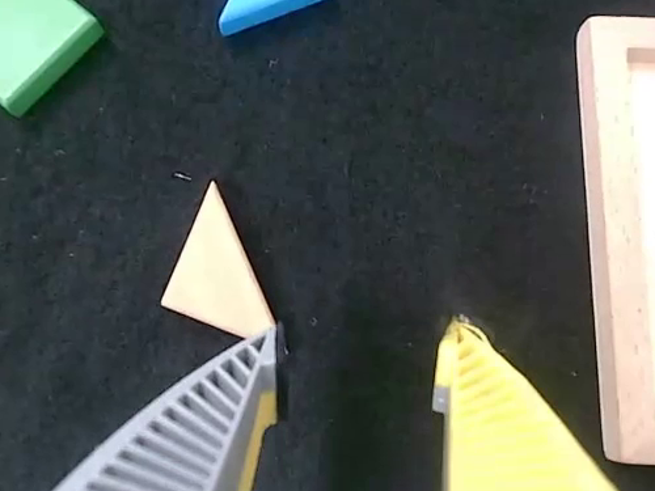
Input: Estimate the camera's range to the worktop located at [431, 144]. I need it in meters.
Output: 0.167
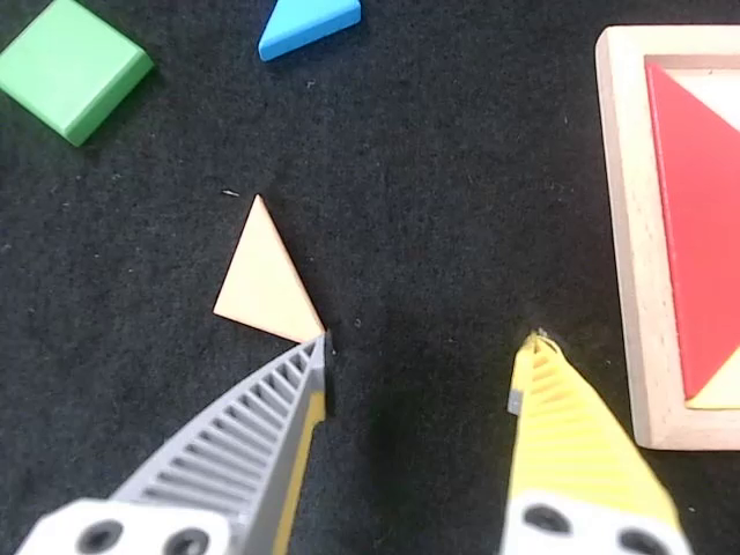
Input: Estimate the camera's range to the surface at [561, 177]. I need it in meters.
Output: 0.153
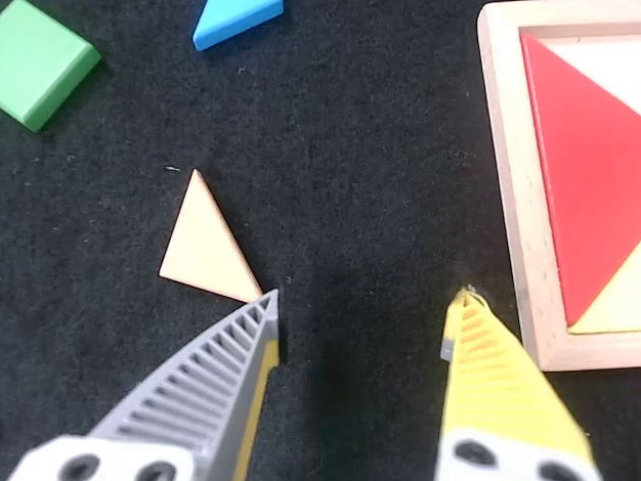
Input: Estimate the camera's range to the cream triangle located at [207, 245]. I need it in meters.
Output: 0.140
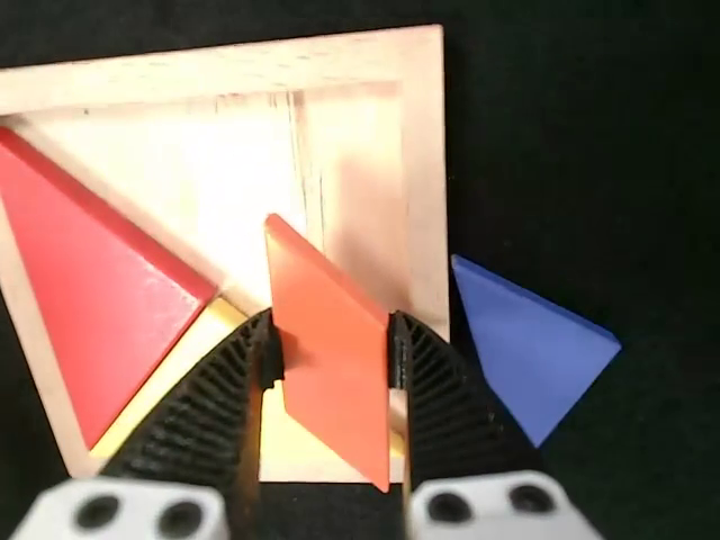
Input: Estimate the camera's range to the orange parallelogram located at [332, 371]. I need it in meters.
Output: 0.125
